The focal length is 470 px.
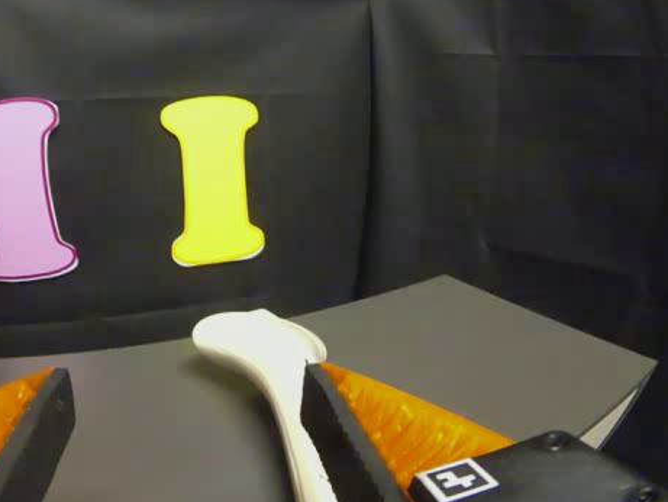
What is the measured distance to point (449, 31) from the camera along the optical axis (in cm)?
84.4

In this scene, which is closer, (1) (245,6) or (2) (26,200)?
(2) (26,200)

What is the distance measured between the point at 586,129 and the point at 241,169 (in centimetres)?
63.4

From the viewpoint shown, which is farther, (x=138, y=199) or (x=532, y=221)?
(x=532, y=221)

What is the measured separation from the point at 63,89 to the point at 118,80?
92mm

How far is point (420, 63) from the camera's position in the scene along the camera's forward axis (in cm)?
90.3

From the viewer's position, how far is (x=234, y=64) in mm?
755

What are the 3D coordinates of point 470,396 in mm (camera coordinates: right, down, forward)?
(121, 140, 372)

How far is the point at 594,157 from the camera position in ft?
2.40

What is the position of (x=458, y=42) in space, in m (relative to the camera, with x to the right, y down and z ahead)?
(0.276, -0.447, 0.843)

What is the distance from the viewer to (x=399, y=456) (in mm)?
103

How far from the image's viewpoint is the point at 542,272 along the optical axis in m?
0.85

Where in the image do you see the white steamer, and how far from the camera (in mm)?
(286, 405), 290 mm

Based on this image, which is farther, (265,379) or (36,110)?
(36,110)

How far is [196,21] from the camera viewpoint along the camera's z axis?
0.69 metres

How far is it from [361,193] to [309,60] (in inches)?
13.26

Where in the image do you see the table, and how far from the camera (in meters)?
(148, 478), 0.263 meters

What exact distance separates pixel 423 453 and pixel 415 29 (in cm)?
97.9

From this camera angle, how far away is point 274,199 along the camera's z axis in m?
0.89
